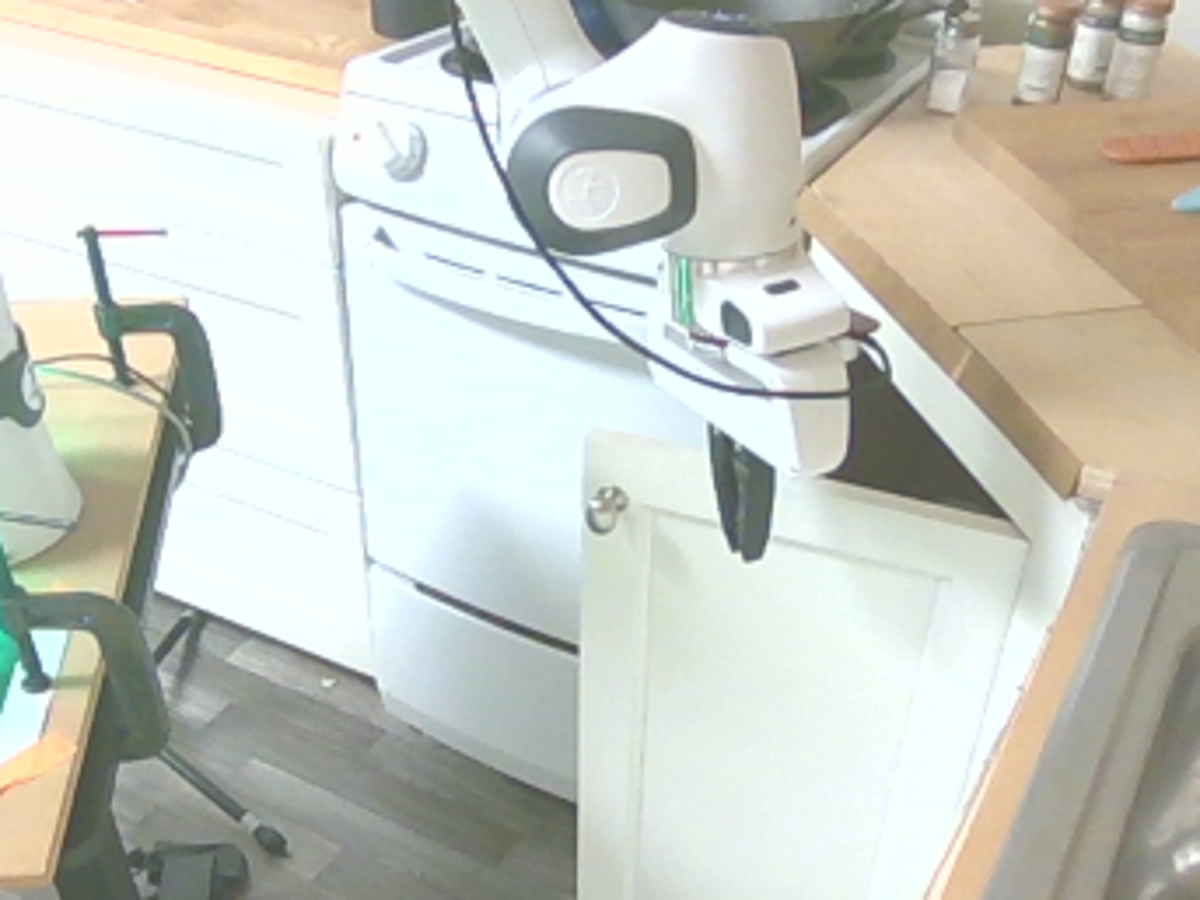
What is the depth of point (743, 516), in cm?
92.4
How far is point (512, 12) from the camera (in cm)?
83.5
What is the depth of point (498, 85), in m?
0.86
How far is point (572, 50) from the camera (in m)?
0.86
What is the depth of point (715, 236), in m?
0.81
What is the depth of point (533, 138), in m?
0.77
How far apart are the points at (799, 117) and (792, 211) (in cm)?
5.4
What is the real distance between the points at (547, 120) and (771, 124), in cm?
12.7
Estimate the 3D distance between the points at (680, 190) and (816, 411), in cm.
15.0
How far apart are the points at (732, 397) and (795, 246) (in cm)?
10.3
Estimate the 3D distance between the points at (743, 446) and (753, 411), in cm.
4.7
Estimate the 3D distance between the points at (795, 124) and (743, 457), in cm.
21.3
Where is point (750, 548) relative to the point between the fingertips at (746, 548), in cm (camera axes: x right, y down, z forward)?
0.1, 0.0, -1.1
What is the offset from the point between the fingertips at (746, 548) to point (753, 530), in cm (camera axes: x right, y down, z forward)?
0.3, -1.2, -2.0
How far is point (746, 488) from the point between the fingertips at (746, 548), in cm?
6.0
